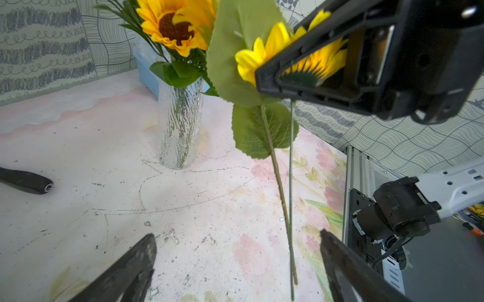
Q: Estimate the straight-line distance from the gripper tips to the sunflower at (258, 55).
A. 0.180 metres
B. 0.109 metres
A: B
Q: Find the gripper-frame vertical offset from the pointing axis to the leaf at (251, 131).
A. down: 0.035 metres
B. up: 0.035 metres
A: B
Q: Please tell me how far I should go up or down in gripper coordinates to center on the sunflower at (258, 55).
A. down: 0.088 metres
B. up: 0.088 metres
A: B
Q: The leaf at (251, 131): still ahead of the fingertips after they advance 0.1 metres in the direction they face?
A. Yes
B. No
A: B
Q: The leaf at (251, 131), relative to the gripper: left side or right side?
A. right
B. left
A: A
